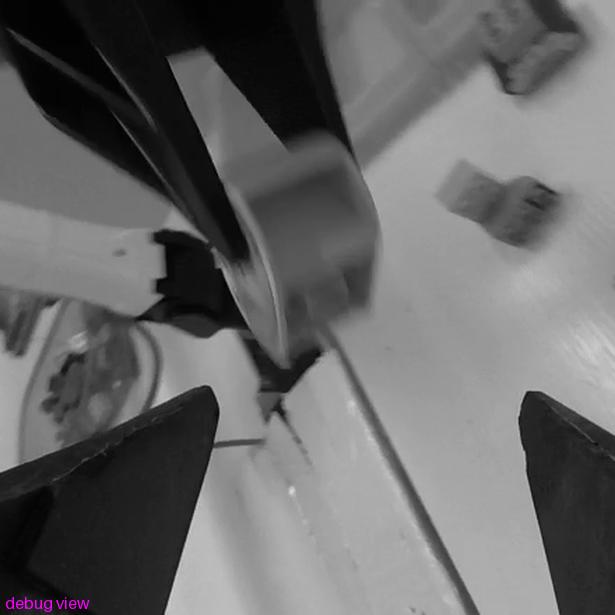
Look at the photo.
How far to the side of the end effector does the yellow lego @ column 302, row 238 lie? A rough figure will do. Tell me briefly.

Probably 15 mm to the left.

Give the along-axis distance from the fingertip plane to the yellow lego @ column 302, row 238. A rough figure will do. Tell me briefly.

Approx. 21 mm.

